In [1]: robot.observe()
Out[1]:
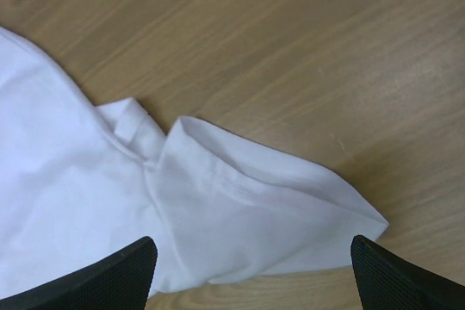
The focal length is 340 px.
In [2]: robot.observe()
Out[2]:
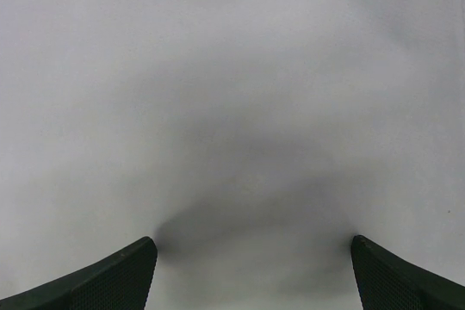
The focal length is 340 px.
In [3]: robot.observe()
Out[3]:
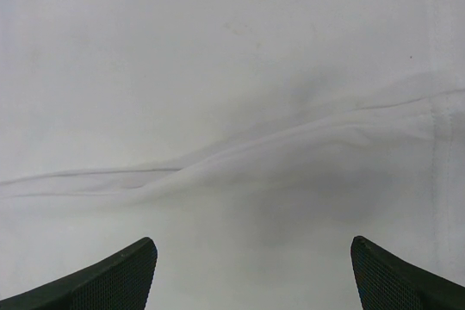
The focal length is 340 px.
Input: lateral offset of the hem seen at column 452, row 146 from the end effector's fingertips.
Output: Right by 10.0 cm.
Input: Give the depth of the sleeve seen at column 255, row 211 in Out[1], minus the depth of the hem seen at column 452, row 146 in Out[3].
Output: 5.4 cm.
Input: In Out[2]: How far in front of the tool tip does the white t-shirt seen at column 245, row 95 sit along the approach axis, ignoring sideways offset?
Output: 3.6 cm.
